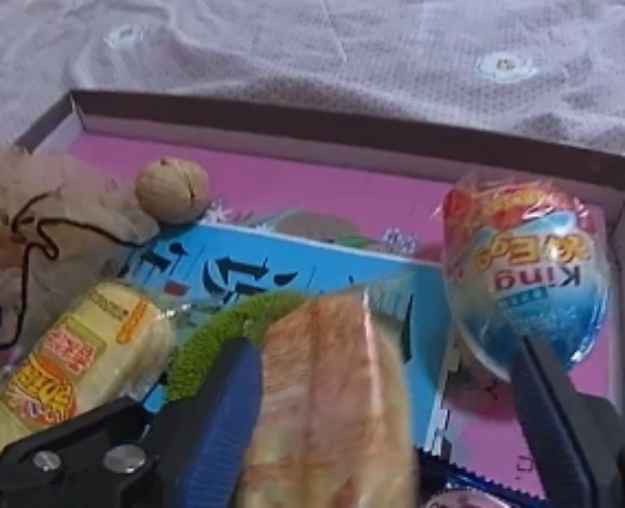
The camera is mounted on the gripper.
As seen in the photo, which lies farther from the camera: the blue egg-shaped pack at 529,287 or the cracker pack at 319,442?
the blue egg-shaped pack
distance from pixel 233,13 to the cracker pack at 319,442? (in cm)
approx. 34.5 centimeters
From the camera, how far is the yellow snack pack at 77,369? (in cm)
approx. 17.2 centimeters
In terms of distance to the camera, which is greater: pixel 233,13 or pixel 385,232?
pixel 233,13
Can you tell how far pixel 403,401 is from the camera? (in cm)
approx. 14.0 centimeters
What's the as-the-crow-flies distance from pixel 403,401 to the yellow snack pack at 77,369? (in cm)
approx. 10.6 centimeters
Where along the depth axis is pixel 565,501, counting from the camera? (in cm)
approx. 7.4 centimeters
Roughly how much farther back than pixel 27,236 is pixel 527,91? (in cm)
approx. 8.8 centimeters
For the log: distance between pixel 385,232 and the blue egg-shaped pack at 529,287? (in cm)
approx. 9.0 centimeters
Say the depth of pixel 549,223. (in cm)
approx. 16.0 centimeters
